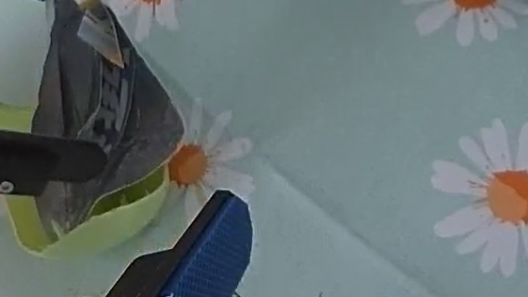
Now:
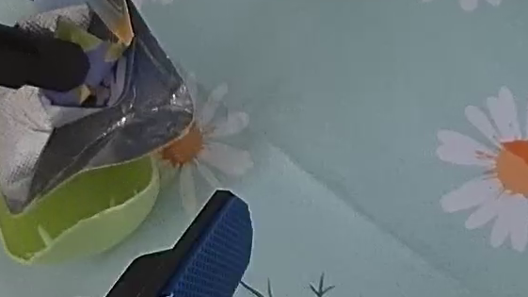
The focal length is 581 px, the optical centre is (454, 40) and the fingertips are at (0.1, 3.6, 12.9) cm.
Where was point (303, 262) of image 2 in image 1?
[302, 282]
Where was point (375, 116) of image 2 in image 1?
[372, 145]
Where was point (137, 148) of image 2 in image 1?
[143, 168]
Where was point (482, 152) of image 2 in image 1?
[474, 181]
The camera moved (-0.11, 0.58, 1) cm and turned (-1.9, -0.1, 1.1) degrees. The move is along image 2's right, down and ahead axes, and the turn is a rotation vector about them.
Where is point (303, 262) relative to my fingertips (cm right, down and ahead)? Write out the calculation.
Match in image 1: (302, 282)
Lens distortion: too large to triangulate
Depth ≈ 18.7 cm
Right of the camera ≈ -5.2 cm
Down from the camera ≈ 7.7 cm
Offset = (right, down, depth) - fingertips = (-5.2, 7.7, 18.7) - (0.1, 3.6, 12.9) = (-5.3, 4.1, 5.8) cm
Between the fingers? no
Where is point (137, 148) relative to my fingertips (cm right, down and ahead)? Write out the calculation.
Match in image 1: (143, 168)
Lens distortion: too large to triangulate
Depth ≈ 17.5 cm
Right of the camera ≈ -10.8 cm
Down from the camera ≈ 3.7 cm
Offset = (right, down, depth) - fingertips = (-10.8, 3.7, 17.5) - (0.1, 3.6, 12.9) = (-10.9, 0.1, 4.6) cm
Between the fingers? no
